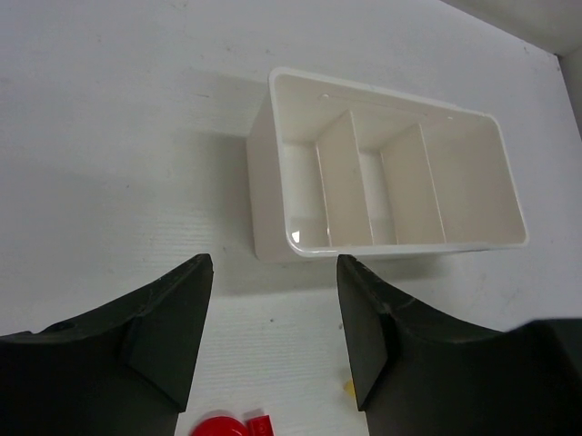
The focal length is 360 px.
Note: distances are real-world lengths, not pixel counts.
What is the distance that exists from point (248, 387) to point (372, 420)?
0.21 m

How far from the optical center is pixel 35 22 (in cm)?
28.3

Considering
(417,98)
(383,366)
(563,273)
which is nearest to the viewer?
(383,366)

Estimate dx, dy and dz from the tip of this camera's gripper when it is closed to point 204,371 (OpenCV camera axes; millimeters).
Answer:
(-63, 98, 123)

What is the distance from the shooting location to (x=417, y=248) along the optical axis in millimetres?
273

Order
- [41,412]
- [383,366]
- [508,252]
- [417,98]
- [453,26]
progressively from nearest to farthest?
[41,412] < [383,366] < [417,98] < [508,252] < [453,26]

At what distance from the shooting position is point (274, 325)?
12.04 inches

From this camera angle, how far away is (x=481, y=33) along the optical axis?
59.4 cm

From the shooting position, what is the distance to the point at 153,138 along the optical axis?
0.30 metres

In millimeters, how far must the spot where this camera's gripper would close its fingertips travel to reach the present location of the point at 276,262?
155

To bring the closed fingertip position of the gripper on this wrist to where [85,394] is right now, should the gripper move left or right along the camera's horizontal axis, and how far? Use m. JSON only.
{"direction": "left", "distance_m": 0.029}

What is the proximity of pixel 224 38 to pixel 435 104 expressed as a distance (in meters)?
0.22

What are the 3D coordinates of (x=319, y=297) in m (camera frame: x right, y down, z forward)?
(0.025, 0.069, 0.332)

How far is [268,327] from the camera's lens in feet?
0.99

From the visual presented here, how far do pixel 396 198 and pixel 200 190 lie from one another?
206mm

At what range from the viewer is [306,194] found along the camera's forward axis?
0.35 metres

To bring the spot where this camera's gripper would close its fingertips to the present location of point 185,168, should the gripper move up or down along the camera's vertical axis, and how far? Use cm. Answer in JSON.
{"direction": "up", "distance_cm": 6.3}

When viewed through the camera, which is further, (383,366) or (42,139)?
(42,139)

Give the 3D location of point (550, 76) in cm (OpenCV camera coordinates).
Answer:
(48.8, -27.8, 66.7)

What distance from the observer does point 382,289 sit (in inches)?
4.04

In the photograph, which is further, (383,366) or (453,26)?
(453,26)

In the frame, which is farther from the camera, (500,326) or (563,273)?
(563,273)

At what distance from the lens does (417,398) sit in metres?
0.06

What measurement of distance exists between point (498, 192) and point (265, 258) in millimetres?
252

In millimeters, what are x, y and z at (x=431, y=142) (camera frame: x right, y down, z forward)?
(156, -92, 400)

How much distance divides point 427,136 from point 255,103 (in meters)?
0.19

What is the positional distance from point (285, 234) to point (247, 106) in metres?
0.18
